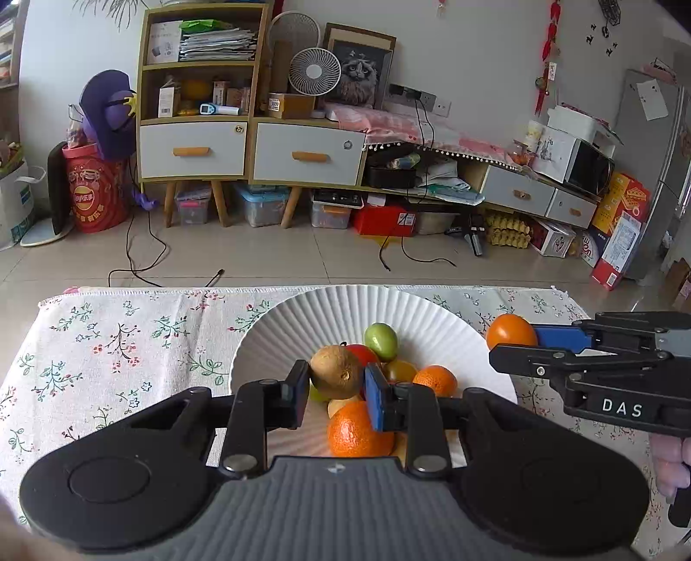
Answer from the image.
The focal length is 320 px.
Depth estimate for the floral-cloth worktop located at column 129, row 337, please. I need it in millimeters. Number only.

247

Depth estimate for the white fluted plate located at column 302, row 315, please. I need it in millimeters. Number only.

261

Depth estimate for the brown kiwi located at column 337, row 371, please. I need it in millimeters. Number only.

149

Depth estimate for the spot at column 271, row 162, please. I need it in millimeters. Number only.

958

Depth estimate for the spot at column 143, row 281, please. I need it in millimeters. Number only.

789

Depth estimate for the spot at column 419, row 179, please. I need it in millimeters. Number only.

1122

